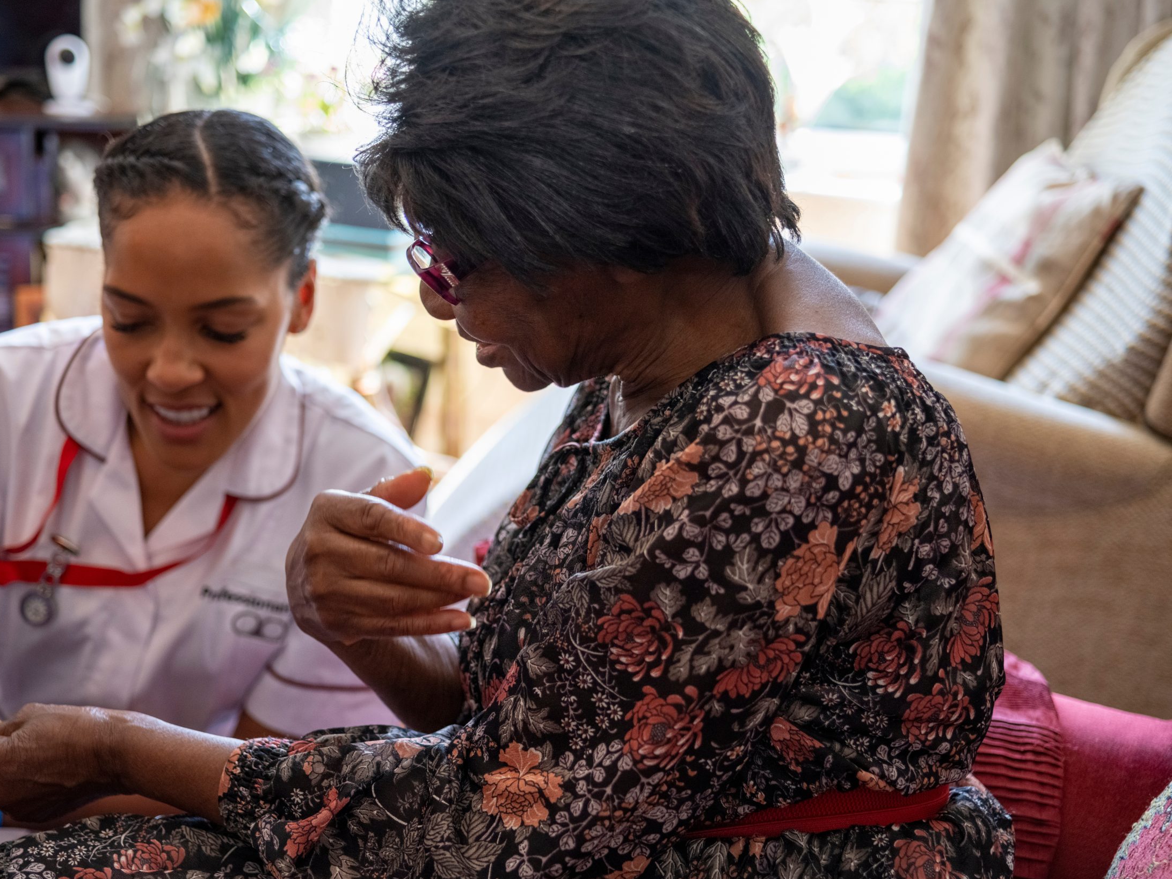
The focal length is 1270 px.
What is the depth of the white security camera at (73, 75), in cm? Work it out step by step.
Opposite edges: (70, 34), (69, 117)
Physical size ~ 22.4 cm
Size in the image = sqrt((70 - 69)**2 + (117 - 34)**2) = 83 px
Depth = focal length * physical size / size in the image = 1270 * 22.4 / 83 = 342.7 cm
